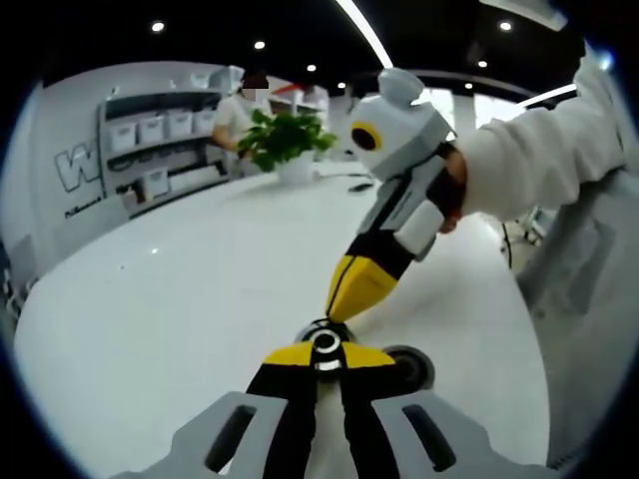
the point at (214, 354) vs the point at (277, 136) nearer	The point at (214, 354).
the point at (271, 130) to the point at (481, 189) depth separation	49.6 cm.
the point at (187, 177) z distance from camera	193.9 cm.
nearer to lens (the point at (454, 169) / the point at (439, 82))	The point at (454, 169).
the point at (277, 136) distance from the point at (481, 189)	67.0 cm.
